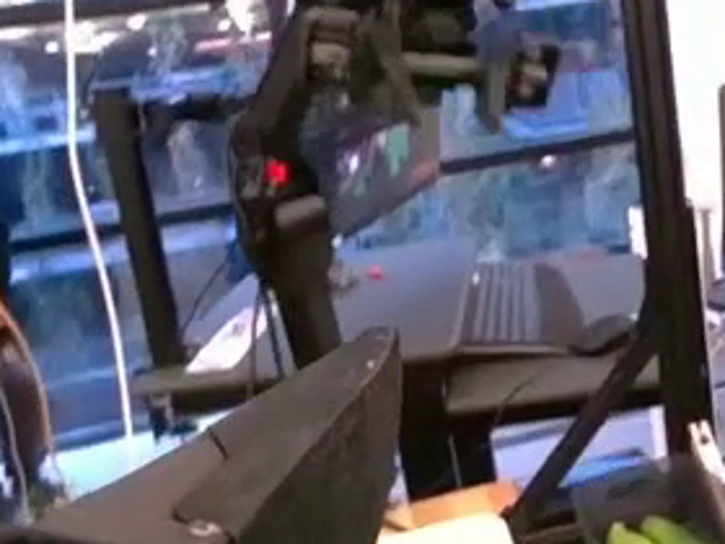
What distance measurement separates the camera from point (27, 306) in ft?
11.133

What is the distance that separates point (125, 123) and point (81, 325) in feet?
7.903

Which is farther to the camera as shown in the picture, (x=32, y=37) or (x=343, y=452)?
(x=32, y=37)

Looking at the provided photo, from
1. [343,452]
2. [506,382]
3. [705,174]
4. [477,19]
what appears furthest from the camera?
[705,174]

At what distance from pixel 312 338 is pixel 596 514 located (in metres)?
0.330

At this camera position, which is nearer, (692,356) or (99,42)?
(692,356)

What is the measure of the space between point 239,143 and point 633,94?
0.363 meters

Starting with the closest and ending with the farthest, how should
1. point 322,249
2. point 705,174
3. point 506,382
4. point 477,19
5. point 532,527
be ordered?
1. point 477,19
2. point 322,249
3. point 532,527
4. point 506,382
5. point 705,174

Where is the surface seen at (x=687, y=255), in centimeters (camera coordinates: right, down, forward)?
(31.6, -1.5, 78.1)

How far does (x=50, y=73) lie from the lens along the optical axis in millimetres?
3218

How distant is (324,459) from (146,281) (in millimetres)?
1184

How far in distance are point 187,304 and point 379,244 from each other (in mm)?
499

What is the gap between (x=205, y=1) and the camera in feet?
10.465

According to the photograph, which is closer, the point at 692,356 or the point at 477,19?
the point at 477,19

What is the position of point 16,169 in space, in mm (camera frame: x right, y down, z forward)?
(-1237, -382, 3293)

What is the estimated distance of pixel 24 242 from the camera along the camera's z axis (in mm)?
3345

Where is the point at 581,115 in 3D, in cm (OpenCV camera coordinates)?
(92.7, -66.5, 343.7)

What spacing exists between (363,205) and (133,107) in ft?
1.073

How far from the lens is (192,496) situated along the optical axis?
67 millimetres

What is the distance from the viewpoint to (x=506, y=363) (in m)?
1.178

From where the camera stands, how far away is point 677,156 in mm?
754

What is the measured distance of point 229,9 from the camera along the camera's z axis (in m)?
3.210

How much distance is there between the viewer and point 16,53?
3.184 m
